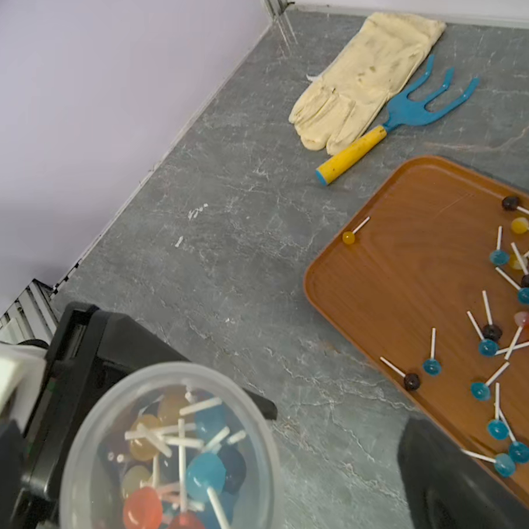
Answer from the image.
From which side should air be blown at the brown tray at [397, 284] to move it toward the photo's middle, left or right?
right

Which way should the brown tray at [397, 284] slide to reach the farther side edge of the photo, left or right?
left

